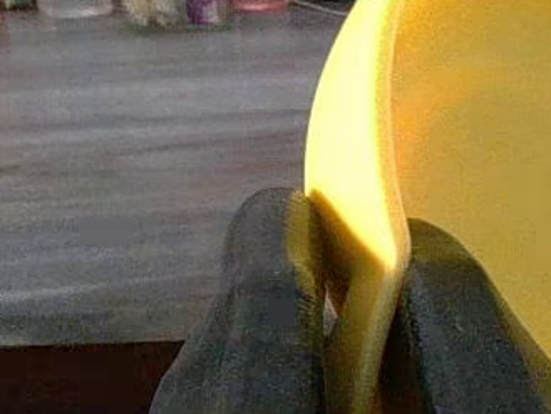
Does the surface at x=496, y=39 sit beyond the 7 cm mark from the camera? (Y/N)

Y

How far is it from the surface at x=211, y=31 over to the surface at x=196, y=158, in cm? No need to be exact.

Roughly 29 cm

The surface at x=133, y=86 is further than the surface at x=196, y=158 by how much, in cm? No need to be exact.

Roughly 11 cm

